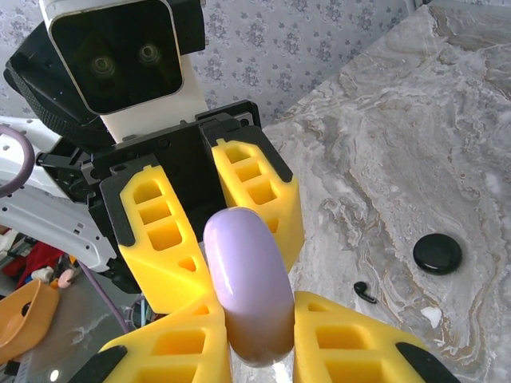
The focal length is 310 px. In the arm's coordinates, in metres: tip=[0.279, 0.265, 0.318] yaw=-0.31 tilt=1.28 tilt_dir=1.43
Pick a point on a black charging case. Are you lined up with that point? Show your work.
Black charging case: pixel (437, 254)
Going straight down, the gripper lands at: (260, 309)
Error right in the picture: about 0.071 m
Error up in the picture: about 0.153 m
Picture right, in the arm's axes = (cos(yaw), sin(yaw)) = (cos(-0.31), sin(-0.31)) = (0.952, -0.305)
Picture up, in the arm's axes = (-sin(yaw), cos(yaw)) = (0.305, 0.952)
Move = error right * picture right + error up * picture up = 0.071 * (0.952, -0.305) + 0.153 * (0.305, 0.952) = (0.114, 0.124) m
Goal = tip + move = (0.279, 0.265) + (0.114, 0.124) = (0.393, 0.389) m
Distance to move = sqrt(0.114^2 + 0.124^2) = 0.168 m
Lined up (within 0.02 m)? 0.168 >= 0.02, so no
